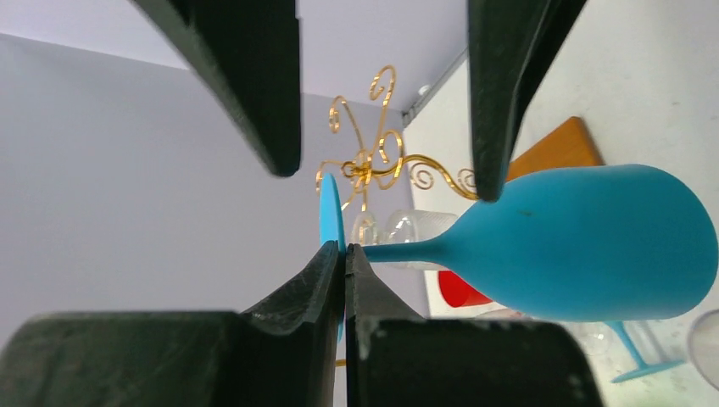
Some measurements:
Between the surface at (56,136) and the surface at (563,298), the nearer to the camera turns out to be the surface at (563,298).
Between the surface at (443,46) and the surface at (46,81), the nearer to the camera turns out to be the surface at (46,81).
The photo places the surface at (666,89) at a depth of 435 mm.
